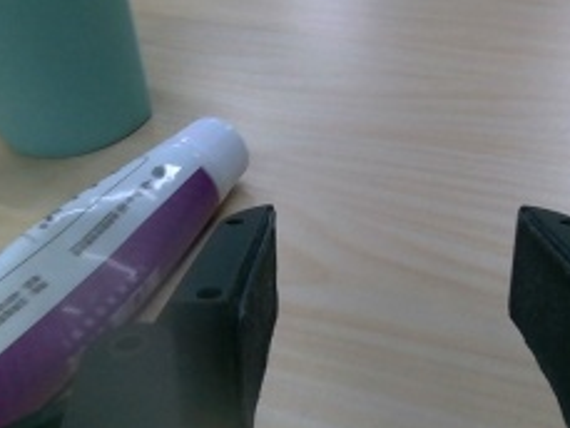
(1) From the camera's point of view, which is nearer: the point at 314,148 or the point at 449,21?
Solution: the point at 314,148
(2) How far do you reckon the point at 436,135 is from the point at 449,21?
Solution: around 0.120 m
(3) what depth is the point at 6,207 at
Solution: around 0.223 m
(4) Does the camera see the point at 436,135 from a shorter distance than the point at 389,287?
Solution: nope
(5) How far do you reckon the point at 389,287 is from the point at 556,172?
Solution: around 0.086 m
